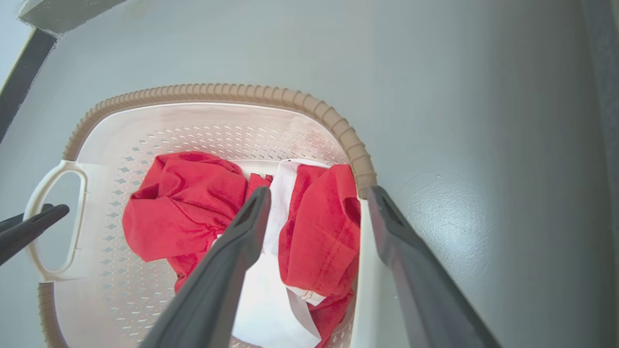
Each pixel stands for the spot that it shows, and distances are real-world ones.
Length of the straight line joining point (96, 118) and point (130, 272)? Round it. Tell me briefly.
=> Around 0.16 meters.
Length of the straight line joining point (555, 213) and point (274, 125)? Round it. Tell me briefly.
=> Around 0.22 meters.
Length of the straight line joining point (92, 287) and point (79, 159)? Round it. Tell me briefly.
=> Around 0.12 meters.
I want to know how far point (573, 187) is from the camera. Round it. Tell me briefly.
=> Around 0.17 meters.
Which one is less deep in the scene, point (96, 118) or point (130, 272)? Answer in a sentence.
=> Pretty sure it's point (96, 118).
Camera distance of point (555, 213)? Round it. Answer in a sentence.
=> The camera is 0.18 meters from point (555, 213).
Which is further off, point (92, 287) or point (274, 125)? Answer in a sentence.
=> The more distant is point (92, 287).
What's the range from the camera to point (79, 159)? Round it. Answer in a sentence.
=> It's roughly 0.21 meters from the lens.
